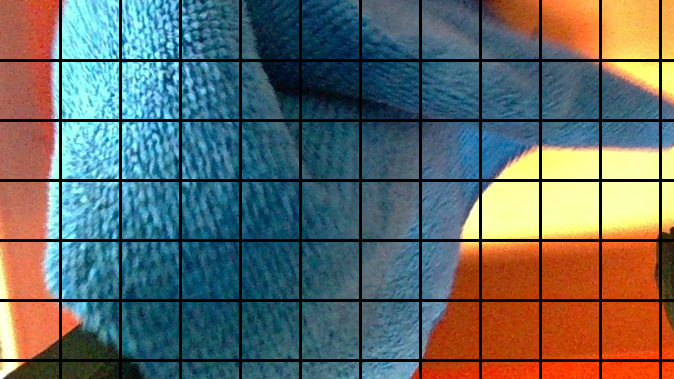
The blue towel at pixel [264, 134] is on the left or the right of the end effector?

left

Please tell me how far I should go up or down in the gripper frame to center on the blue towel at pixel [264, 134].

Just 3.5cm up.

